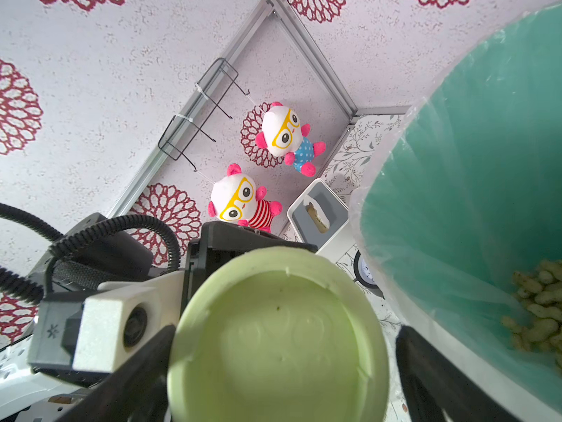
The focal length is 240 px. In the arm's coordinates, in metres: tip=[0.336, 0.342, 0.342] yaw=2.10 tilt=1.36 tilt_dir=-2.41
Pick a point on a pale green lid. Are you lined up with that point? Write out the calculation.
Pale green lid: pixel (273, 377)
Where the gripper would land if lowered vertically: (290, 341)
Offset right in the picture ≈ -0.002 m
Offset up in the picture ≈ -0.013 m
Picture right, in the arm's axes = (cos(yaw), sin(yaw)) = (cos(2.10), sin(2.10)) = (-0.505, 0.863)
Picture up, in the arm's axes = (-sin(yaw), cos(yaw)) = (-0.863, -0.505)
Move = offset right × picture right + offset up × picture up = -0.002 × (-0.505, 0.863) + (-0.013) × (-0.863, -0.505) = (0.012, 0.005) m
New position = tip + move = (0.336, 0.342) + (0.012, 0.005) = (0.348, 0.347) m
Length of the move = √(0.012² + 0.005²) = 0.013 m
Lined up (within 0.02 m)? 0.013 < 0.02, so yes
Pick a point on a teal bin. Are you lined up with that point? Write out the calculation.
Teal bin: pixel (496, 188)
Where the gripper would land if lowered vertically: (290, 341)
Offset right in the picture ≈ 0.118 m
Offset up in the picture ≈ 0.145 m
Picture right, in the arm's axes = (cos(yaw), sin(yaw)) = (cos(2.10), sin(2.10)) = (-0.505, 0.863)
Picture up, in the arm's axes = (-sin(yaw), cos(yaw)) = (-0.863, -0.505)
Move = offset right × picture right + offset up × picture up = 0.118 × (-0.505, 0.863) + 0.145 × (-0.863, -0.505) = (-0.185, 0.029) m
New position = tip + move = (0.336, 0.342) + (-0.185, 0.029) = (0.151, 0.371) m
Length of the move = √((-0.185)² + 0.029²) = 0.187 m
Lined up (within 0.02 m)? 0.187 ≥ 0.02, so no
